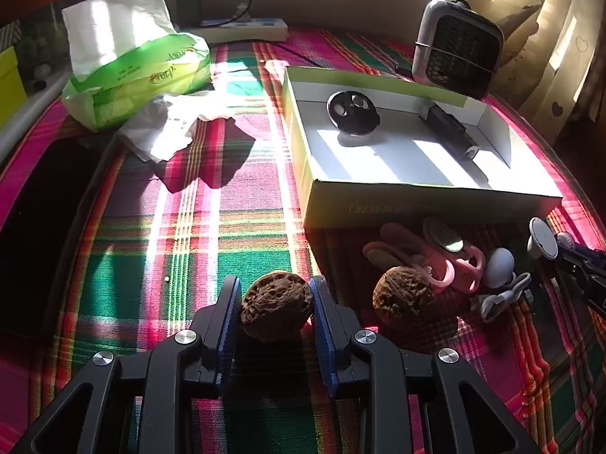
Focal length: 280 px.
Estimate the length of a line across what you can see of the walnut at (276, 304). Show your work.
Physical size ≈ 2.9 cm
Edges: (276, 270), (276, 342)
Size in pixels = 342 - 270 = 72 px
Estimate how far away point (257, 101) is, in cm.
23.6
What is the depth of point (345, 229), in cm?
15.3
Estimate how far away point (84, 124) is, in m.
0.19
